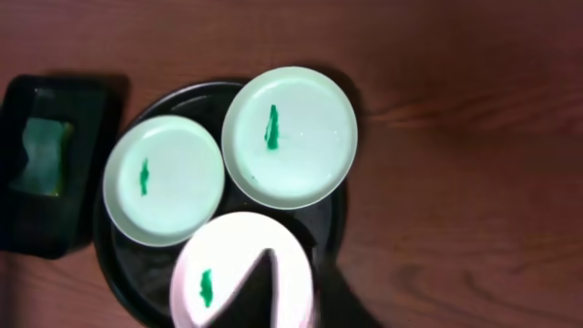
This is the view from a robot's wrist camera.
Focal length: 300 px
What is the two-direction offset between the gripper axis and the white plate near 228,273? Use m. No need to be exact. 0.08 m to the left and 0.23 m down
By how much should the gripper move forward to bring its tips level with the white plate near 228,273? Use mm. 224 mm
